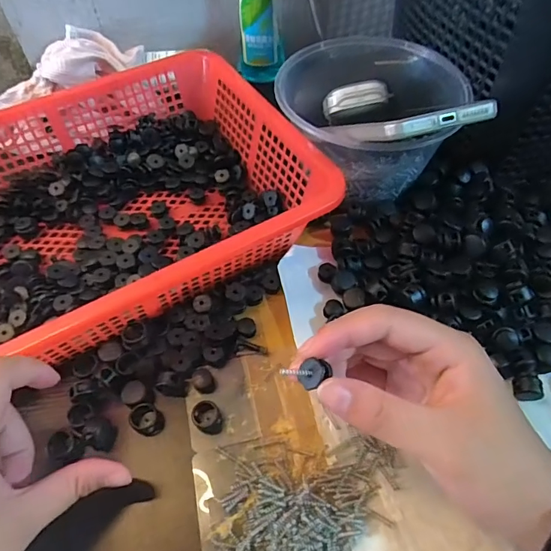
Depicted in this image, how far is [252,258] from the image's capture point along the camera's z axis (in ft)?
1.039

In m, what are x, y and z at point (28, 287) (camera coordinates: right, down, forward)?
(-0.179, 0.009, 0.317)

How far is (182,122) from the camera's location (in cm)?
39.0

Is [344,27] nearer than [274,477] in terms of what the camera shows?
No

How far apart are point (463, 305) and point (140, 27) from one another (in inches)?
16.47

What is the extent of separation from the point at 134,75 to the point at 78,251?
0.533 feet

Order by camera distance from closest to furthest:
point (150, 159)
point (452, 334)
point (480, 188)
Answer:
1. point (452, 334)
2. point (480, 188)
3. point (150, 159)

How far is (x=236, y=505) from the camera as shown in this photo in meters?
0.247

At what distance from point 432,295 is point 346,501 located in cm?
14.2

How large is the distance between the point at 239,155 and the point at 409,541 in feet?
1.013

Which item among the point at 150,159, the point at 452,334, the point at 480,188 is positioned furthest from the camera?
the point at 150,159

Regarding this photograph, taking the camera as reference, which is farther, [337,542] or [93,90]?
[93,90]

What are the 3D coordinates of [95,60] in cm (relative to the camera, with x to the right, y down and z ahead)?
(-15.7, -18.8, 38.3)

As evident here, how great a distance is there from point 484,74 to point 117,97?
0.980 ft

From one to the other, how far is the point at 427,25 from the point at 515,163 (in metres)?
0.136

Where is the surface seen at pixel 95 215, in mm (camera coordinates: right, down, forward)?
(-148, -50, 361)

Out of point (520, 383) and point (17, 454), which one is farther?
point (520, 383)

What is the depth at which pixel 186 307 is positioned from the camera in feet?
1.028

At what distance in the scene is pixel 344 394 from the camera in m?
0.188

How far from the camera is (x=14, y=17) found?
1.400 feet

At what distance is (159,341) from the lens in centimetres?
30.0

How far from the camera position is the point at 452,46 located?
0.346 meters

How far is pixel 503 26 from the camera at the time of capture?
0.294 metres
